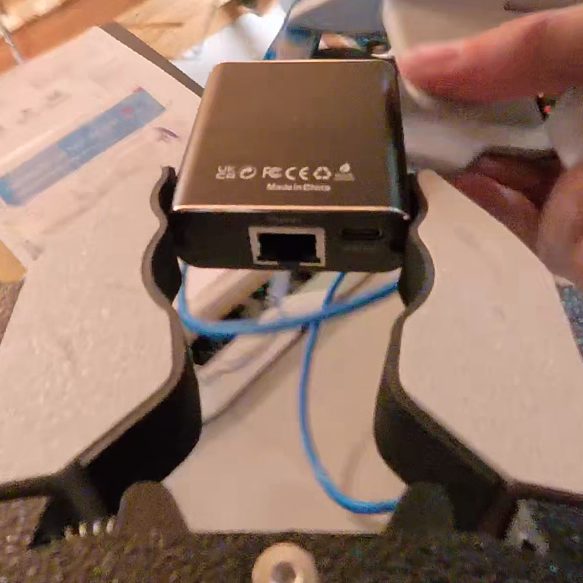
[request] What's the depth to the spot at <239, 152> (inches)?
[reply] 4.6
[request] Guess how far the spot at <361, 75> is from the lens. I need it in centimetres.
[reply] 13.0
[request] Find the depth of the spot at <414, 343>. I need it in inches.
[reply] 3.1
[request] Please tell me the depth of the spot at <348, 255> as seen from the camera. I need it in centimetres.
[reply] 11.7
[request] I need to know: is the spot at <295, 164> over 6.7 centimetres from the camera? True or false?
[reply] True
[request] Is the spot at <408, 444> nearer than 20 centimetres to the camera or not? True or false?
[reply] True
